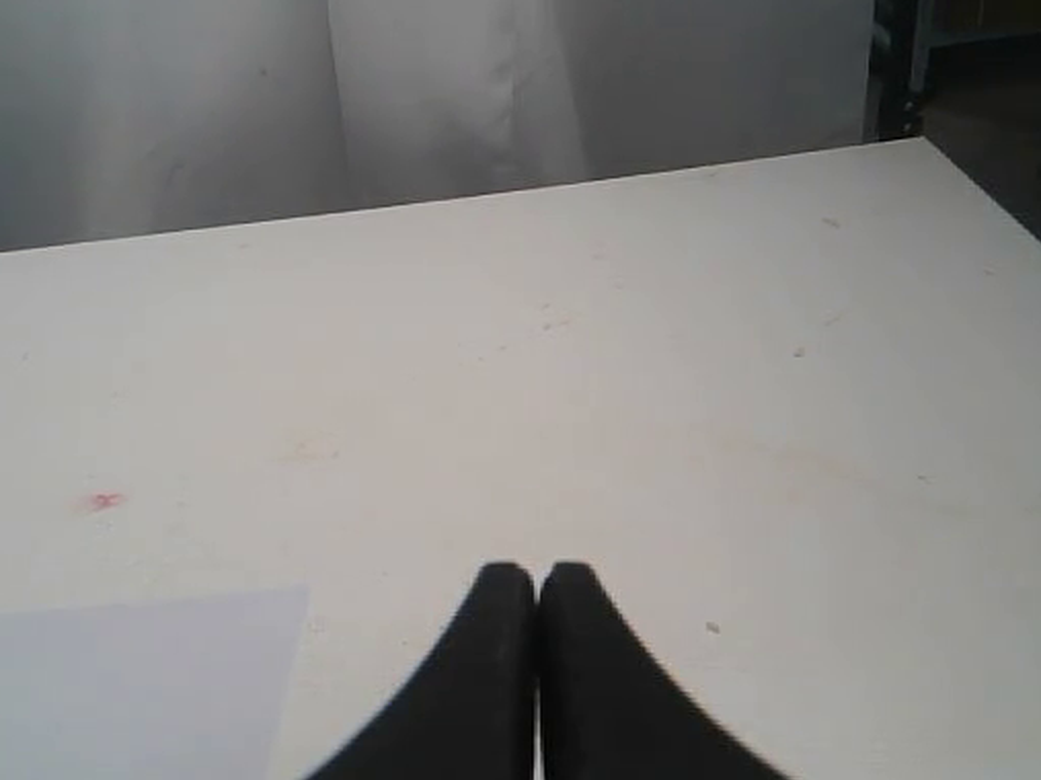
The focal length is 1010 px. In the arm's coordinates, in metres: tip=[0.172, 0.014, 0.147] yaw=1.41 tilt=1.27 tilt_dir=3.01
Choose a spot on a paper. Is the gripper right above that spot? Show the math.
Paper: at (56, 754)
Going straight down, the gripper lands: below the image
Gap right in the image ≈ -0.166 m
Gap up in the image ≈ 0.121 m
Image right, in the arm's axes = (cos(yaw), sin(yaw)) = (cos(1.41), sin(1.41)) = (0.160, 0.987)
Image up, in the arm's axes = (-sin(yaw), cos(yaw)) = (-0.987, 0.160)
Move = gap right * image right + gap up * image up = -0.166 * (0.160, 0.987) + 0.121 * (-0.987, 0.160) = (-0.146, -0.144) m
New position = tip + move = (0.172, 0.014) + (-0.146, -0.144) = (0.026, -0.130) m
Distance to move = sqrt((-0.146)^2 + (-0.144)^2) = 0.205 m
Lined up (within 0.02 m)? 0.205 >= 0.02, so no
